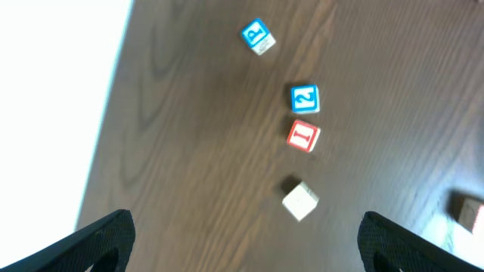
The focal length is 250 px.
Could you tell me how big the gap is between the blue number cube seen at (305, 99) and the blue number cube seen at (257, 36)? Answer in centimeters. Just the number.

7.2

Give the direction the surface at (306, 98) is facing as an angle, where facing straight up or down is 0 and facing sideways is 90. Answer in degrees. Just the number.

1

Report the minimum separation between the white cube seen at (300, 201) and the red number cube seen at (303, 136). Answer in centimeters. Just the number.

4.0

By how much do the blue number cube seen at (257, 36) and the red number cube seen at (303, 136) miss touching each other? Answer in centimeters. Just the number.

10.7

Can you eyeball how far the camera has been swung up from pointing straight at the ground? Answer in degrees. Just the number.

23

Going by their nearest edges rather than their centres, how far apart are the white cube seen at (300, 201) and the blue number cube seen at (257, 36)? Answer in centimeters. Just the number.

17.7

